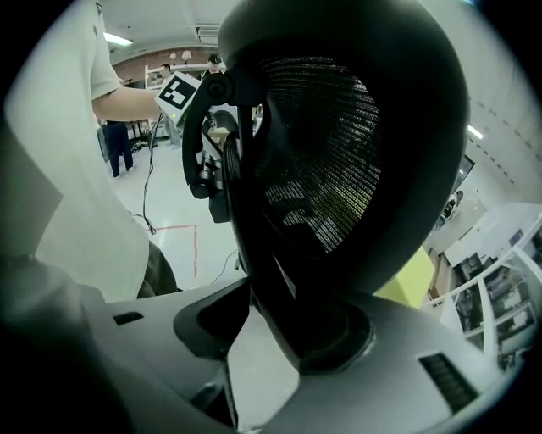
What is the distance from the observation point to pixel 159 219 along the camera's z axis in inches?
46.03

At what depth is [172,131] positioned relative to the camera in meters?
2.103

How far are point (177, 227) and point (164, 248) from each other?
0.855 feet

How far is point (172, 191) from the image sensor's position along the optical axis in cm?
147.6

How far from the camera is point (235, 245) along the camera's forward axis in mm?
1187

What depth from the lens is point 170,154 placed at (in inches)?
83.36

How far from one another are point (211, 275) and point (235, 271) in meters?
0.204

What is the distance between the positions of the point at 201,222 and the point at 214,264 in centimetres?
50.6

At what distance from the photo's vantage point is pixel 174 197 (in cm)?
142.7

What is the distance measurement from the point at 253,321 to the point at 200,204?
4.409ft

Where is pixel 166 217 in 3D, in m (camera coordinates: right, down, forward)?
(-1.186, 0.005, 1.209)

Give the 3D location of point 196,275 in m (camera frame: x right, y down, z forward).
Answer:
(-0.631, 0.494, 0.927)

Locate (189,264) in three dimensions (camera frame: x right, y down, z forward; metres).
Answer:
(-0.718, 0.419, 0.969)

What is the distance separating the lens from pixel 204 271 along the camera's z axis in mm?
969

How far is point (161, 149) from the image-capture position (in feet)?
7.341

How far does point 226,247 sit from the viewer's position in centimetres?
116.1

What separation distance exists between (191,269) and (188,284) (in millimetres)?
134
